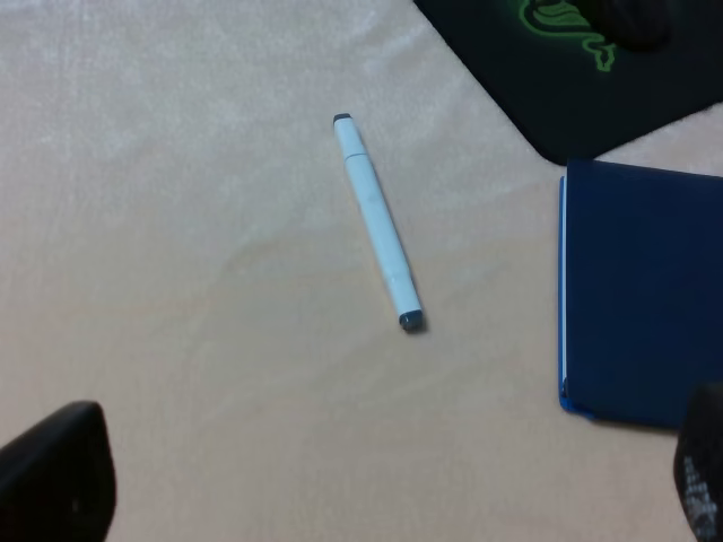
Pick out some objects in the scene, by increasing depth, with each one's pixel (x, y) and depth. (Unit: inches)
white marker pen: [393, 267]; 15.3 in
dark blue notebook: [641, 250]; 15.6 in
black mouse pad: [569, 90]; 18.8 in

